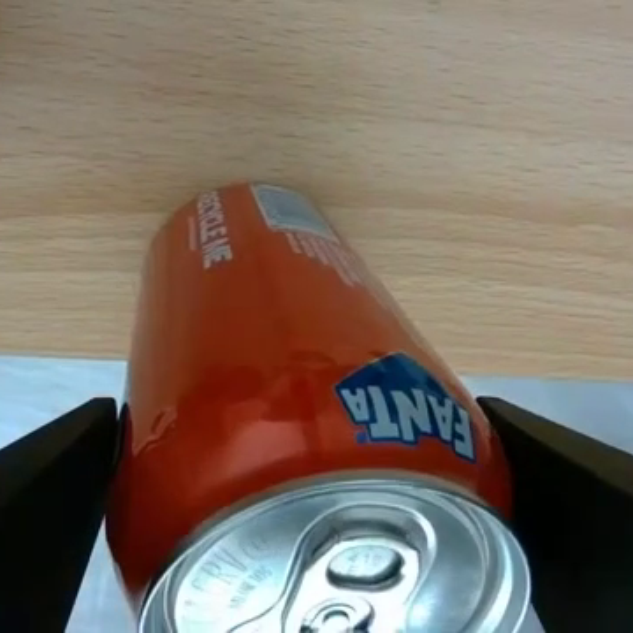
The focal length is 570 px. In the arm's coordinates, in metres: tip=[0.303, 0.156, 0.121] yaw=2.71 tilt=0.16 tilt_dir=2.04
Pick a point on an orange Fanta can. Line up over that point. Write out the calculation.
Orange Fanta can: at (310, 438)
Going straight down, the gripper lands at: (287, 421)
Gap right in the image ~ -0.004 m
Gap up in the image ~ 0.021 m, ignoring height (the point only appears below the landing spot because of the viewpoint)
Image right, in the arm's axes = (cos(yaw), sin(yaw)) = (cos(2.71), sin(2.71)) = (-0.908, 0.418)
Image up, in the arm's axes = (-sin(yaw), cos(yaw)) = (-0.418, -0.908)
Move = gap right * image right + gap up * image up = -0.004 * (-0.908, 0.418) + 0.021 * (-0.418, -0.908) = (-0.005, -0.021) m
Target = tip + move = (0.303, 0.156) + (-0.005, -0.021) = (0.298, 0.135) m
Distance to move = sqrt((-0.005)**2 + (-0.021)**2) = 0.022 m
Lined up before the move (within 0.02 m)? 0.022 >= 0.02, so no
